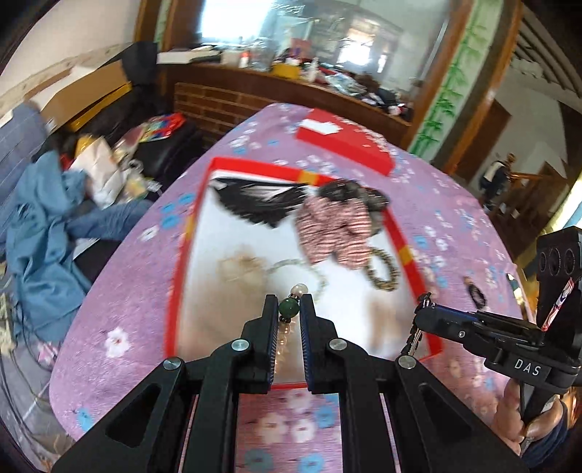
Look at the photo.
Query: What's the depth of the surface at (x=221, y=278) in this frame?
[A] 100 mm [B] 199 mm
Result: B
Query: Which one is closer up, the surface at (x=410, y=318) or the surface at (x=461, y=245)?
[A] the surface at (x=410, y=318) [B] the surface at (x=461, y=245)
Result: A
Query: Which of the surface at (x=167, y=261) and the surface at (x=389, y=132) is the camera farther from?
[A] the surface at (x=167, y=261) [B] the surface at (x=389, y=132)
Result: B
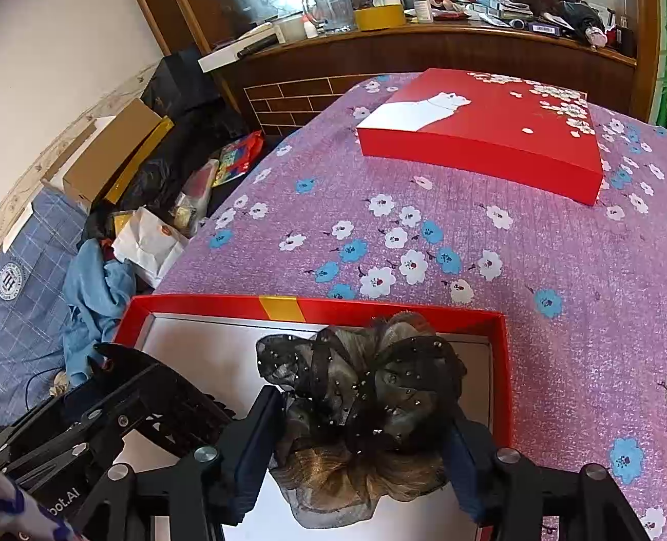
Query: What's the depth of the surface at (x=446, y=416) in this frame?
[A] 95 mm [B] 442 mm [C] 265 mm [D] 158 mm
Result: A
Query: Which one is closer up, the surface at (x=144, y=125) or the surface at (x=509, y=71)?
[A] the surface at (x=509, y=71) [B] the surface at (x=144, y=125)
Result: A
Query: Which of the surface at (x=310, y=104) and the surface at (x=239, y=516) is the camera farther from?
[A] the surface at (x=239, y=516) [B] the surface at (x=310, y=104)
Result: B
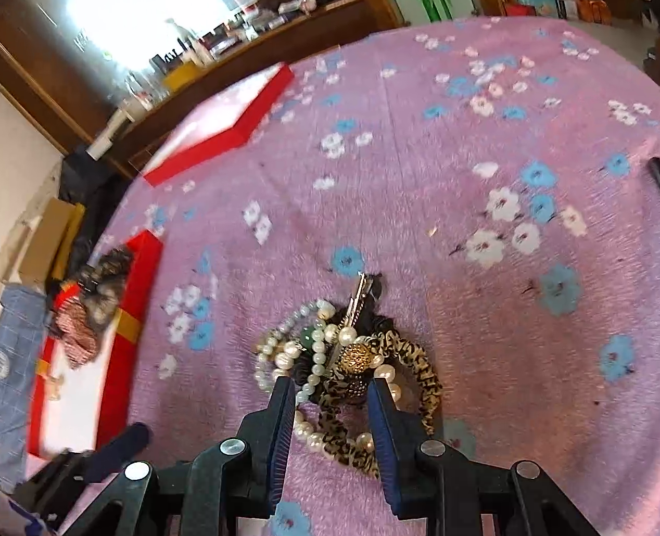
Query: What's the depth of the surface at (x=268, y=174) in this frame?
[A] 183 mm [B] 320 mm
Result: B
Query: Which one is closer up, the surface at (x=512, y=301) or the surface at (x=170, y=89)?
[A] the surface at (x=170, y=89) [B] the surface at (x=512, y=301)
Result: B
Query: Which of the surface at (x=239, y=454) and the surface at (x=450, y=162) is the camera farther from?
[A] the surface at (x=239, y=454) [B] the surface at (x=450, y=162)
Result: B
